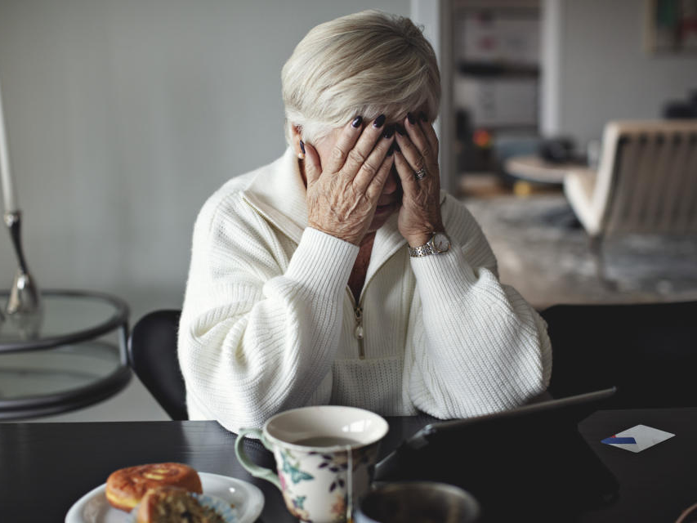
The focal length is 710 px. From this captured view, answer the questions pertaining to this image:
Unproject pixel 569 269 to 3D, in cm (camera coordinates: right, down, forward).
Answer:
(136, 5, 434)

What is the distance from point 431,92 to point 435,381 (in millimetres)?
424

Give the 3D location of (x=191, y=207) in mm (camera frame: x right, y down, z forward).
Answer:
(-462, -158, 2088)

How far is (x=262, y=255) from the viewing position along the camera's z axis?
108 cm

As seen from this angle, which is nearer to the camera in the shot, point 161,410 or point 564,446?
point 564,446

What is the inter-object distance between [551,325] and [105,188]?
4.76ft

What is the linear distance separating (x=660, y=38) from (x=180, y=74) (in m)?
7.43

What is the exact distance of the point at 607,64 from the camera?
319 inches

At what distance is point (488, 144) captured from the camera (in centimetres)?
882

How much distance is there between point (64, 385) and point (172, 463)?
1.08 metres

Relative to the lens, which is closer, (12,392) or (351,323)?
(351,323)

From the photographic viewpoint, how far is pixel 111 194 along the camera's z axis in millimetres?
2093

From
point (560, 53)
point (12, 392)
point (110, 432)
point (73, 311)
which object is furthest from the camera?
point (560, 53)

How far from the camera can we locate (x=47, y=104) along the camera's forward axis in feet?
6.67

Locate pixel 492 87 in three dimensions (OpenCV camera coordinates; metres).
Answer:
(1.95, -2.35, 9.55)

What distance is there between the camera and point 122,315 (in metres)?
1.80

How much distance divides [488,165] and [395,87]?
8380 millimetres

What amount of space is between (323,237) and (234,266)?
0.15 meters

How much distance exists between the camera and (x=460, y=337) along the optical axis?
3.32 ft

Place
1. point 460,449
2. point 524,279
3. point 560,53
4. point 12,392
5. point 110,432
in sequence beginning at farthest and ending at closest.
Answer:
point 560,53
point 524,279
point 12,392
point 110,432
point 460,449

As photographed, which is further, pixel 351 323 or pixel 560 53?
pixel 560 53

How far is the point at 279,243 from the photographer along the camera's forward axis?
1.10 metres

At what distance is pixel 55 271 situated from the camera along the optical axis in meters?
2.17
